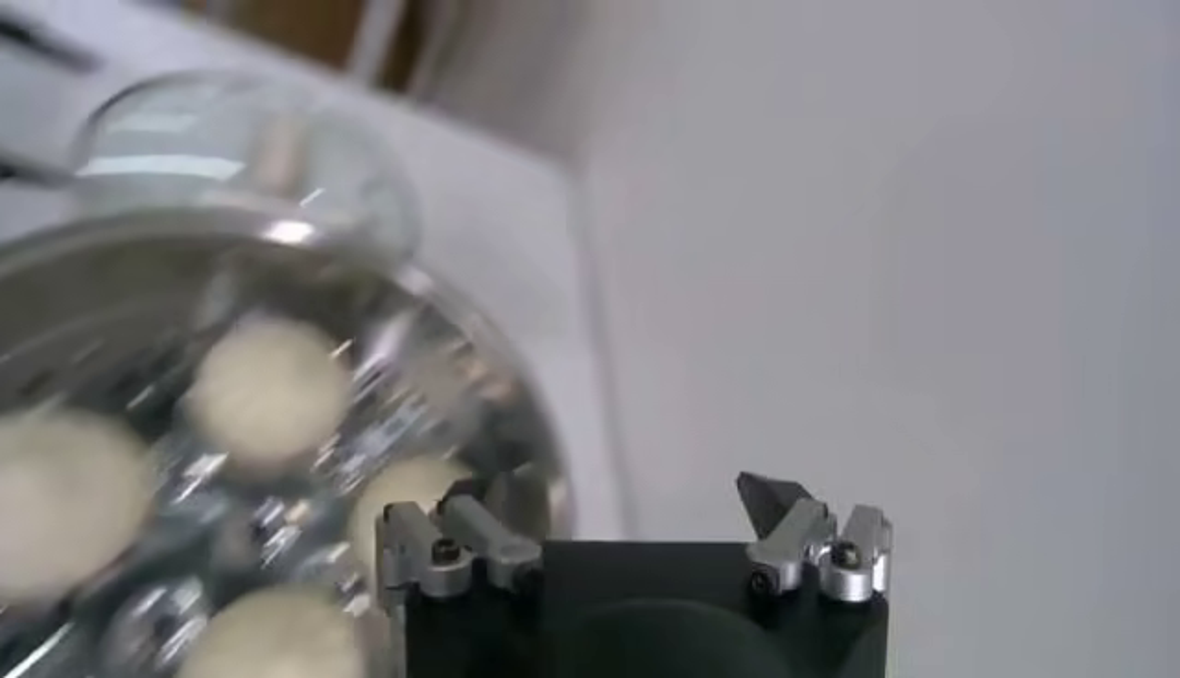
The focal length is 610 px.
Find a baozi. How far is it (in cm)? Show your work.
Location: (268, 387)
Opposite edges: (221, 340), (322, 440)
Apparent size = √((322 − 221)² + (440 − 340)²) = 142 px
Real size ≈ 7.5 cm
Distance from the camera = focal length × real size ÷ apparent size = 610 × 7.5 ÷ 142 = 32.2 cm
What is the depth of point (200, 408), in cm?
31.2
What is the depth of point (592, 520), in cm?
60.0
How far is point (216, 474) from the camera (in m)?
0.312
